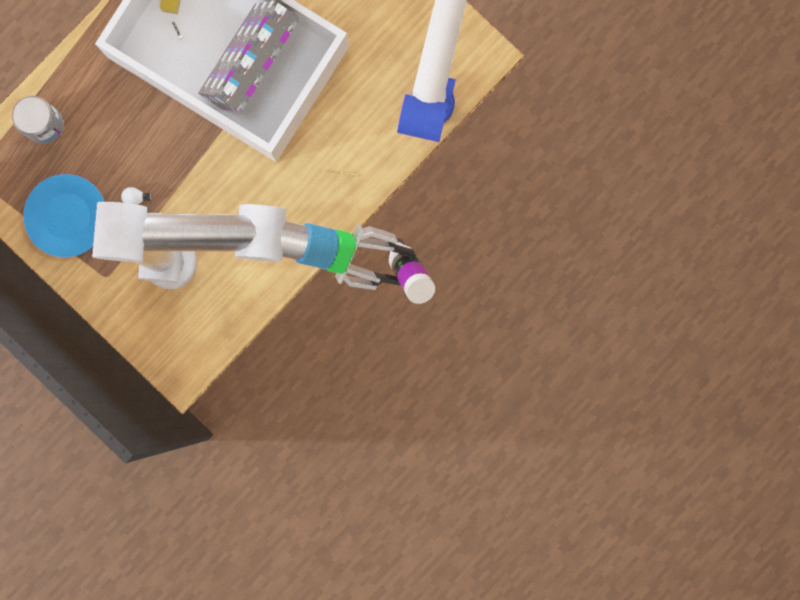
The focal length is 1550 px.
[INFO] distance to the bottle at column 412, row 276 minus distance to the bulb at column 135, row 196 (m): -0.41
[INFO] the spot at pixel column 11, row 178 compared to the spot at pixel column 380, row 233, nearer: spot at pixel column 380, row 233
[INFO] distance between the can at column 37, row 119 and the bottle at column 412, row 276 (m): 0.82
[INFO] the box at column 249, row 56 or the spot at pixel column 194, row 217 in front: spot at pixel column 194, row 217
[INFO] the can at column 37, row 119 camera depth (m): 2.85
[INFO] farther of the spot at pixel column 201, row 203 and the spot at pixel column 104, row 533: spot at pixel column 104, row 533
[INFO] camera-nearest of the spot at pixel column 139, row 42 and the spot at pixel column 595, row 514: spot at pixel column 139, row 42
